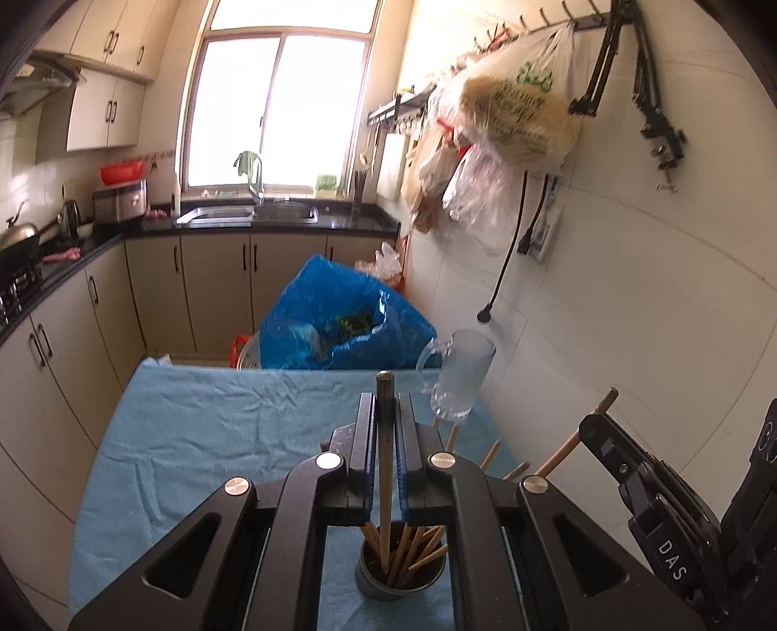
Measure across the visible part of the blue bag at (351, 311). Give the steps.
Actual span ≈ 39.4 cm
Edge pixels: (270, 311), (419, 312)
Apparent span = sqrt((419 - 270)^2 + (312 - 311)^2) = 149 px
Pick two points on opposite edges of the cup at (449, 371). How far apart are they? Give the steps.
Actual span ≈ 16.5 cm
Edge pixels: (432, 412), (468, 329)
Apparent span = sqrt((468 - 432)^2 + (412 - 329)^2) = 90 px
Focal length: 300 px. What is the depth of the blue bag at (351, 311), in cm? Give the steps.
Distance = focal length * actual span / apparent span = 300 * 39.4 / 149 = 79.3 cm
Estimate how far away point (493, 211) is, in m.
0.611
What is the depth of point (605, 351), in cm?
39.8
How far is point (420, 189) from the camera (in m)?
0.899
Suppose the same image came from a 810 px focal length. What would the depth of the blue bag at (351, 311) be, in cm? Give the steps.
Distance = focal length * actual span / apparent span = 810 * 39.4 / 149 = 214.2 cm
